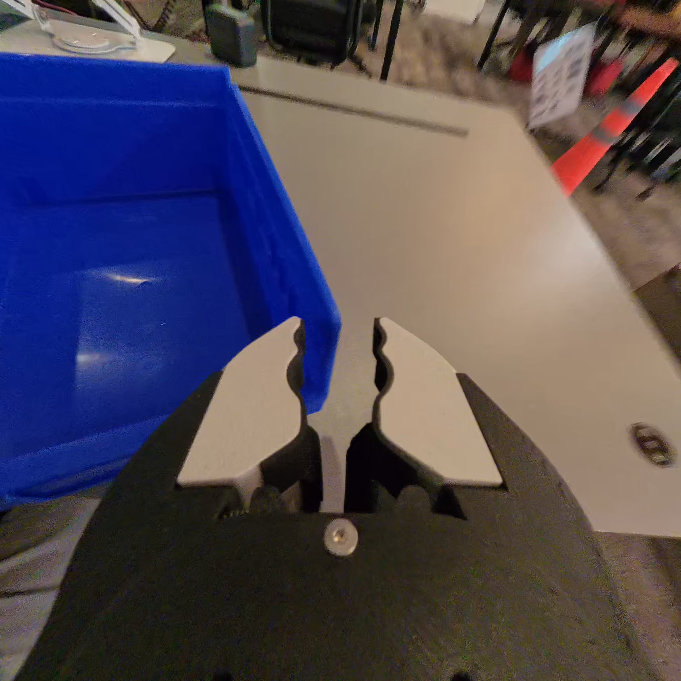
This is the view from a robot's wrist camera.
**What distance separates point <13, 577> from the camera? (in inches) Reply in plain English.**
Roughly 8.7 inches.

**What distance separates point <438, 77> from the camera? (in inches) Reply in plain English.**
Roughly 115.1 inches.

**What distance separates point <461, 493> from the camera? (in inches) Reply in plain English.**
Roughly 2.4 inches.

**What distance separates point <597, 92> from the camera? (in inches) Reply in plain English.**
Roughly 133.5 inches.

